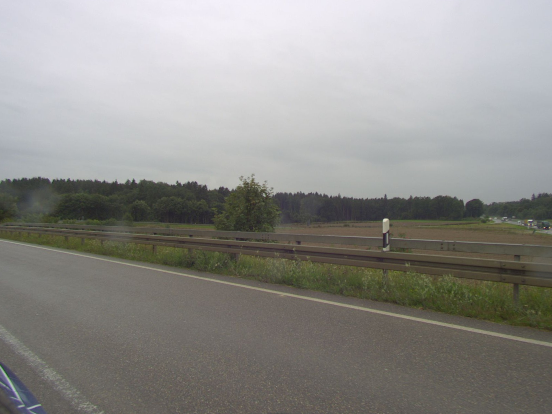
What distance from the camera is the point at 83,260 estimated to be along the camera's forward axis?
421 inches

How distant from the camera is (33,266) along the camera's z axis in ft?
31.9

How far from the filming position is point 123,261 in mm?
10536

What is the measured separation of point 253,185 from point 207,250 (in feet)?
24.0

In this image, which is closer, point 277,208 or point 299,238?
point 299,238

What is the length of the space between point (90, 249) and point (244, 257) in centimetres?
791

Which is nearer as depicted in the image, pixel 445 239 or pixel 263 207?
pixel 445 239

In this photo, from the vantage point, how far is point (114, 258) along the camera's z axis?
37.4 ft

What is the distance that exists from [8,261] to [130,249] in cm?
352

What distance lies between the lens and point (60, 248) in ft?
48.4

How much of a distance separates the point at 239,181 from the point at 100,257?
6.71 m

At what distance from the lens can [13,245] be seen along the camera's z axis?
55.6ft

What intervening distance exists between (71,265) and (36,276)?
5.17ft

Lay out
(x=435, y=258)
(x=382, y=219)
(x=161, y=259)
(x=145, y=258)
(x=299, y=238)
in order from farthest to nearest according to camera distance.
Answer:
1. (x=145, y=258)
2. (x=161, y=259)
3. (x=299, y=238)
4. (x=382, y=219)
5. (x=435, y=258)

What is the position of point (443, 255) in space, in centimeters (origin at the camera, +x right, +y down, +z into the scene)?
(259, 73, 531)

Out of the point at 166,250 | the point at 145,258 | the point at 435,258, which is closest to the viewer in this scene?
the point at 435,258

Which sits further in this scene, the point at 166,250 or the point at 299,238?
the point at 166,250

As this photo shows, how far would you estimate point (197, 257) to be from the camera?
920cm

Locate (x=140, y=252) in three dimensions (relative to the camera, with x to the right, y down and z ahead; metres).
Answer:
(-4.66, 1.52, 11.88)

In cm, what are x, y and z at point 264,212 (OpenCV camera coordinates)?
(-53, 25, 1528)

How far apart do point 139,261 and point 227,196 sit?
244 inches

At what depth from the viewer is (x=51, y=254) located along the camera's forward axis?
1265 cm

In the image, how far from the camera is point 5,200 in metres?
44.6
